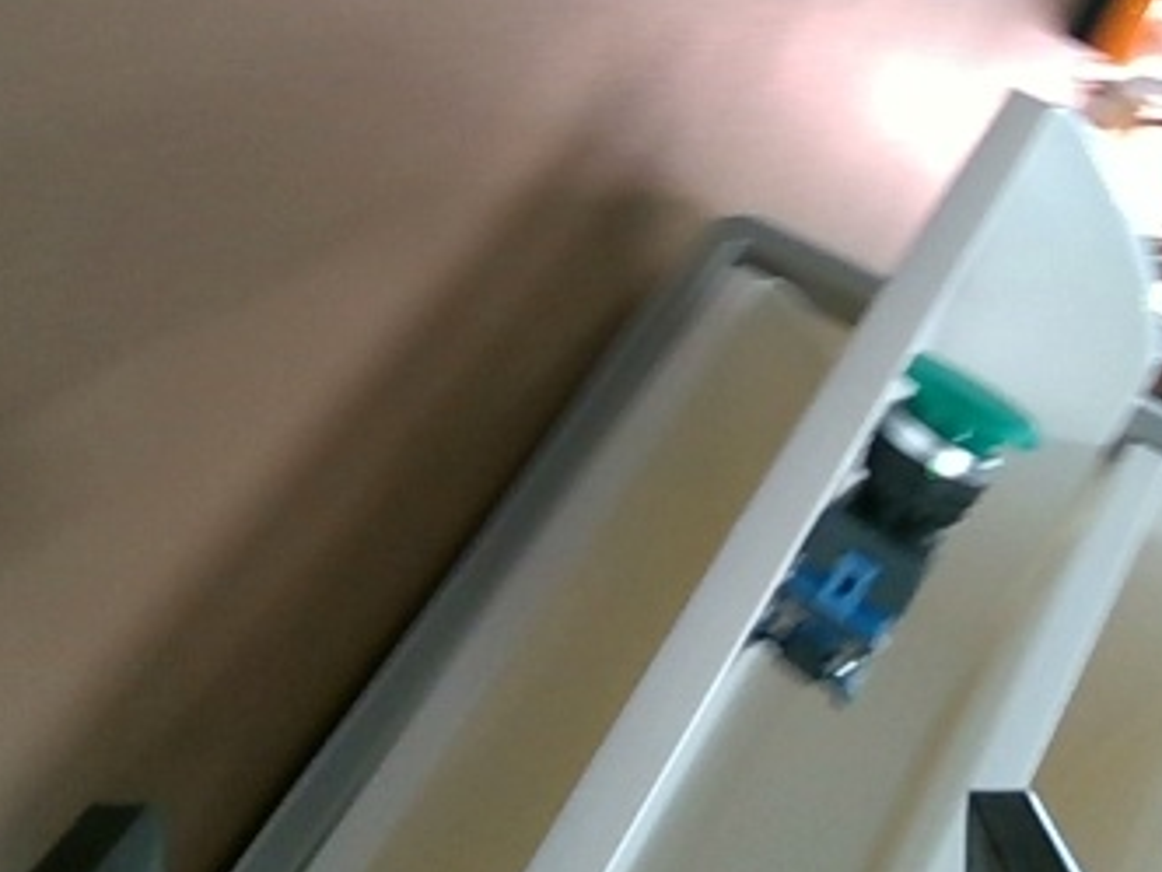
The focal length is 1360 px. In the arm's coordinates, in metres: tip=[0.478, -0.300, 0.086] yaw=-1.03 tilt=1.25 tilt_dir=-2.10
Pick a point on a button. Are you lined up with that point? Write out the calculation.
Button: at (901, 509)
Going straight down, the gripper lands at: (29, 443)
Gap right in the image ≈ 0.112 m
Gap up in the image ≈ -0.136 m
Image right, in the arm's axes = (cos(yaw), sin(yaw)) = (cos(-1.03), sin(-1.03)) = (0.515, -0.857)
Image up, in the arm's axes = (-sin(yaw), cos(yaw)) = (0.857, 0.515)
Move = gap right × image right + gap up × image up = 0.112 × (0.515, -0.857) + (-0.136) × (0.857, 0.515) = (-0.059, -0.166) m
New position = tip + move = (0.478, -0.300) + (-0.059, -0.166) = (0.419, -0.466) m
Length of the move = √((-0.059)² + (-0.166)²) = 0.176 m
Lined up (within 0.02 m)? 0.176 ≥ 0.02, so no
